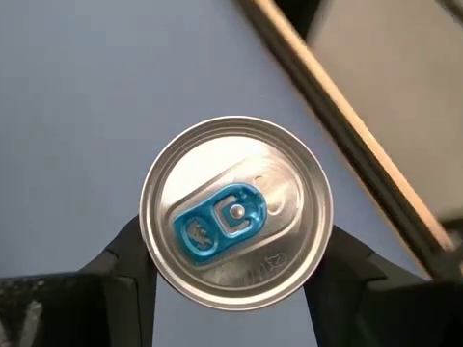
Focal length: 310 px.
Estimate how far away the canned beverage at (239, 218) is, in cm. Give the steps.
Physical size ≈ 5.3 cm
Edge pixels: (193, 126), (280, 298)
Size in pixels = √((280 − 193)² + (298 − 126)²) = 193 px
Distance from the camera = focal length × physical size ÷ size in pixels = 310 × 5.3 ÷ 193 = 8.5 cm
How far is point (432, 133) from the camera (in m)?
1.131
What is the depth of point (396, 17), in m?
1.277
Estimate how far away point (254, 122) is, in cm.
9.1
